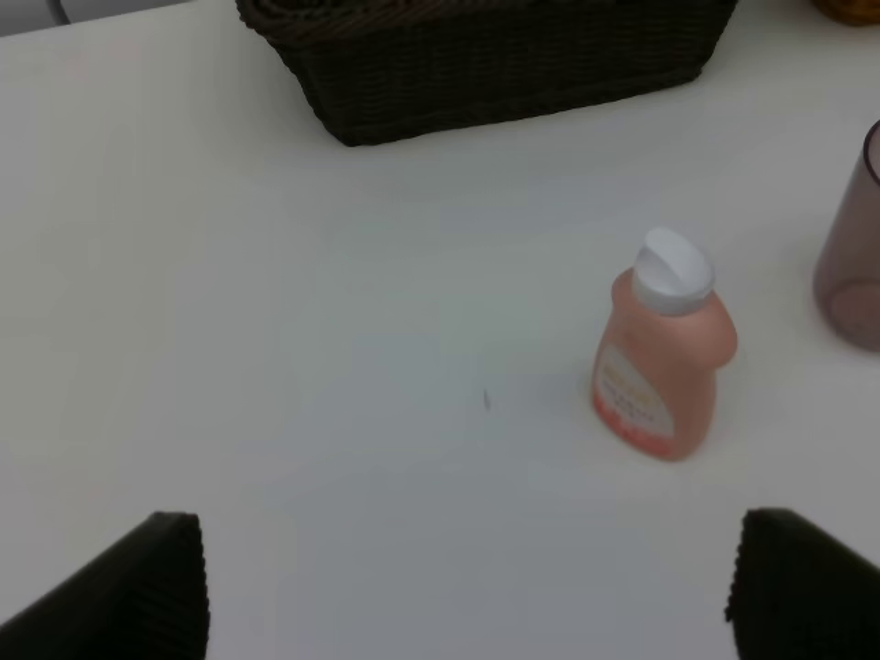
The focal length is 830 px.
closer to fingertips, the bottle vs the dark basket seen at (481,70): bottle
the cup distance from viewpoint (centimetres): 36
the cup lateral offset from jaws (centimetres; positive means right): 17
